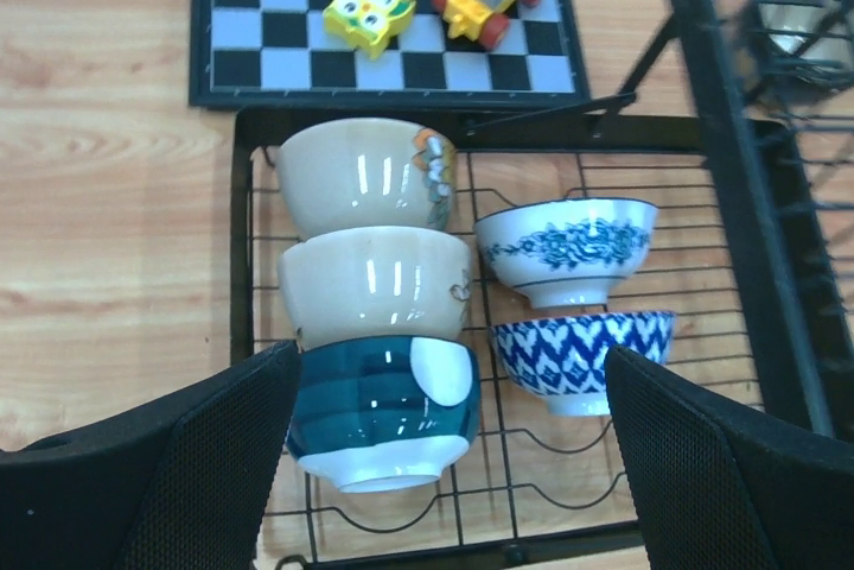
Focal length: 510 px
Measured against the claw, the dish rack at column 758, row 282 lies right.
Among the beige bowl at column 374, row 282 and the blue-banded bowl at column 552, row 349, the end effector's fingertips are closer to the beige bowl.
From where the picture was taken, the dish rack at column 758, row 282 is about 15 centimeters away.
